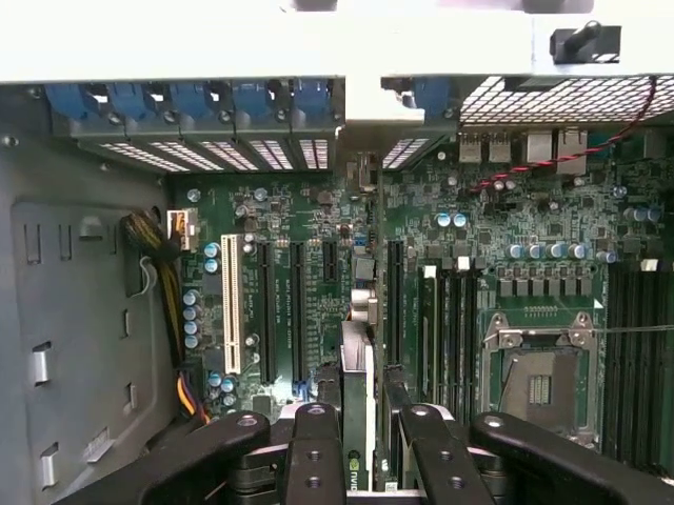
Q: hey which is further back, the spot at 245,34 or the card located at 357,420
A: The card located at 357,420 is more distant.
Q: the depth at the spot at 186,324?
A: It's roughly 0.258 m from the lens.
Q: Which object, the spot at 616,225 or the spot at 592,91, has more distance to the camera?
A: The spot at 616,225, I'd say.
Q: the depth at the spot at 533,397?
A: Around 0.272 m.
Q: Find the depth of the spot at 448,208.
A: Approximately 0.264 m.
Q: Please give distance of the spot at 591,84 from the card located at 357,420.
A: 0.150 m or so.
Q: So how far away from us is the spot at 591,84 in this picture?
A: I'd say 0.156 m.
